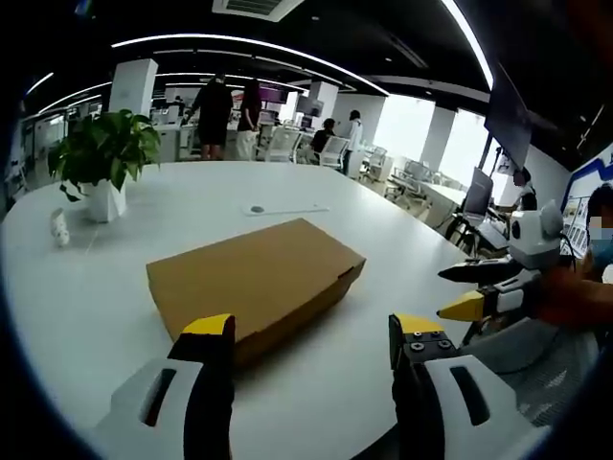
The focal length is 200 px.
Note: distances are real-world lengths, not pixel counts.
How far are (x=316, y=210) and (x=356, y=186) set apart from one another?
48.3 centimetres

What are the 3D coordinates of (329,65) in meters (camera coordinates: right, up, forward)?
(0.373, 3.989, 3.774)

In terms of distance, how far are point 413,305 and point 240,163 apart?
1.00 meters

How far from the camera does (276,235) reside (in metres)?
0.33

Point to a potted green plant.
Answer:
(101,158)

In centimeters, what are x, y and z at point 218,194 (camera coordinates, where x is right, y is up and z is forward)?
(-31.5, 11.4, 61.4)

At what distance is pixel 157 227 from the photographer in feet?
1.27

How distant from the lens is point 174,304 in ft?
0.54

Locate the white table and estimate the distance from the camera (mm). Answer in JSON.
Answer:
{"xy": [192, 206], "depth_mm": 509}

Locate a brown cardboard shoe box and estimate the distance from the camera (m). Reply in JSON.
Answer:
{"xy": [254, 278], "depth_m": 0.234}

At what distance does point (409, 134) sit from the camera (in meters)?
4.70

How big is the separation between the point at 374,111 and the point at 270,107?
11.806 feet

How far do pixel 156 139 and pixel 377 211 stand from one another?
84.0 cm

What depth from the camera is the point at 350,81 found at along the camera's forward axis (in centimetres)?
524.8

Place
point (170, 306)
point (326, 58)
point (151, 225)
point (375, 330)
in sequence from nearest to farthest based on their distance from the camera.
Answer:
point (170, 306) < point (375, 330) < point (151, 225) < point (326, 58)

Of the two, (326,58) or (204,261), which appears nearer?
(204,261)

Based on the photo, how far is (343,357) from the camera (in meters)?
0.25

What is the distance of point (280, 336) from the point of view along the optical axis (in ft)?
0.73

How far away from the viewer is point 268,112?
10.181 ft

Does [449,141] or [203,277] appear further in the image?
[449,141]
